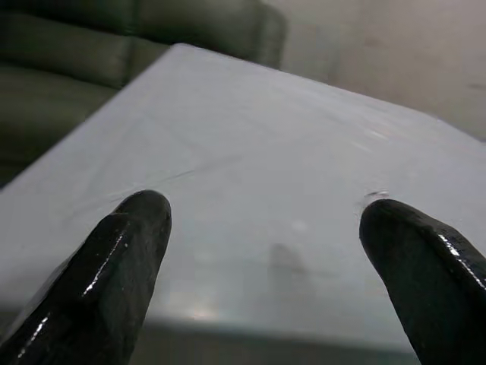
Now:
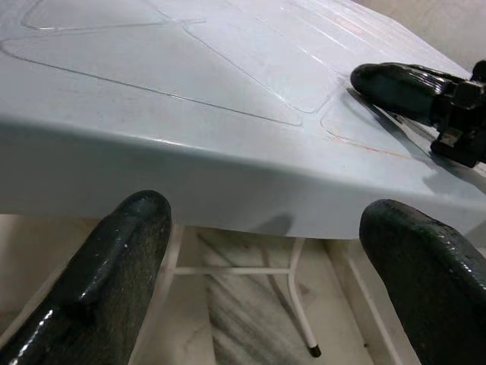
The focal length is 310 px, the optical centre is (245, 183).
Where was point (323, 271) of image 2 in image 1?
out of view
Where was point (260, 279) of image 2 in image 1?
out of view
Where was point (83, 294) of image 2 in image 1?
on the gripper
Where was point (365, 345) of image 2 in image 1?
out of view
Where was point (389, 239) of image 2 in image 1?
on the gripper
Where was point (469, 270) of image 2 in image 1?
on the gripper
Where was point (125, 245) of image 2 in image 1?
on the gripper
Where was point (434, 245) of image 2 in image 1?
on the gripper
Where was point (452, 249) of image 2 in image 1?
on the gripper
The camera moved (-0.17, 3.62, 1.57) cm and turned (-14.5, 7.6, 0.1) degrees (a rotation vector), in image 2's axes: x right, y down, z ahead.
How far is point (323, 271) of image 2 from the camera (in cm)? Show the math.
Same point in image 1: out of view, so can't triangulate
Depth by eye ≈ 106.4 cm
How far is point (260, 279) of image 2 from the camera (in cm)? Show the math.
Same point in image 1: out of view, so can't triangulate
Depth by eye ≈ 95.8 cm
